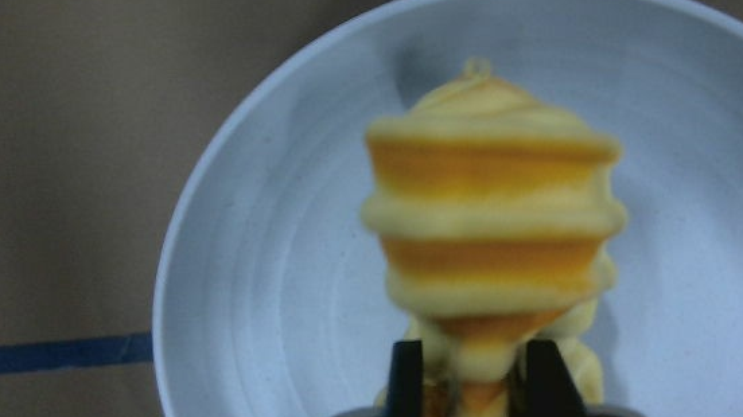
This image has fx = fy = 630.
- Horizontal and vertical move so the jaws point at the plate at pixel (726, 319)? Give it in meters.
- Right by 0.076 m / up by 0.007 m.
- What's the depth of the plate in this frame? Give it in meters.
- 0.184 m.
